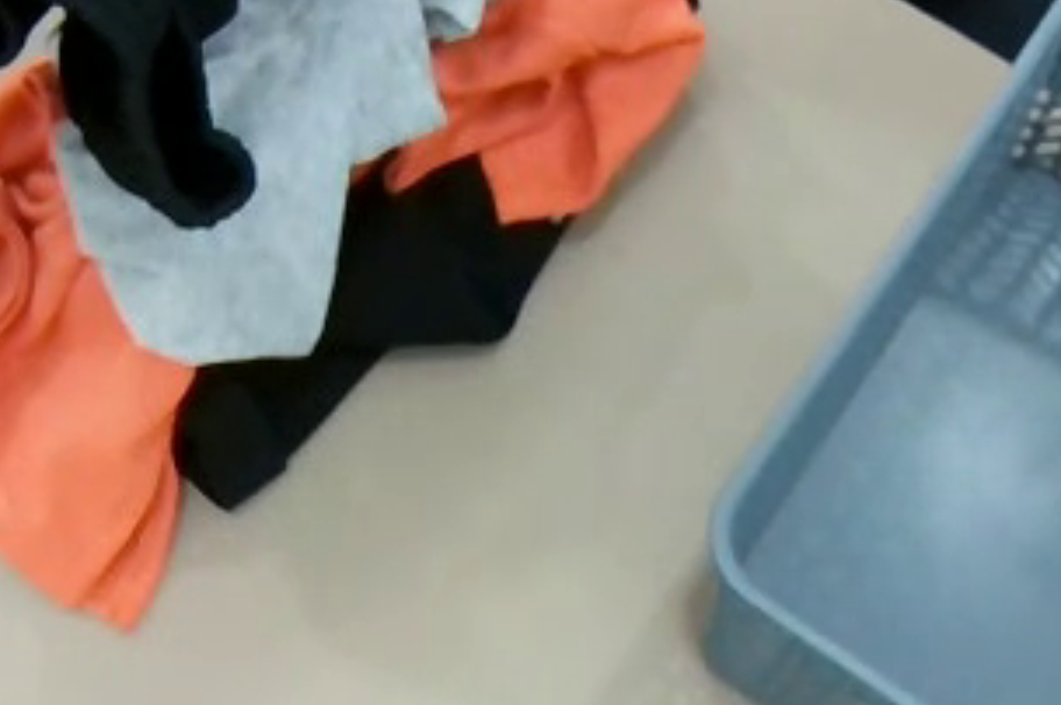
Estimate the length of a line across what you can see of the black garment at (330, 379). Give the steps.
Real size ≈ 16.1 cm
Edge pixels: (223, 506), (490, 192)
Apparent size = √((490 - 223)² + (506 - 192)²) = 412 px
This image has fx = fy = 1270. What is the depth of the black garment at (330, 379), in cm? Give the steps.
Depth = focal length × real size / apparent size = 1270 × 16.1 / 412 = 49.6 cm
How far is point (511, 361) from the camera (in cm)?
50.8
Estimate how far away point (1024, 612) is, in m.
0.475
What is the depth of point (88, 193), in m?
0.410
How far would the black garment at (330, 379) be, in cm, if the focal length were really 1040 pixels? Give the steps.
Depth = focal length × real size / apparent size = 1040 × 16.1 / 412 = 40.6 cm
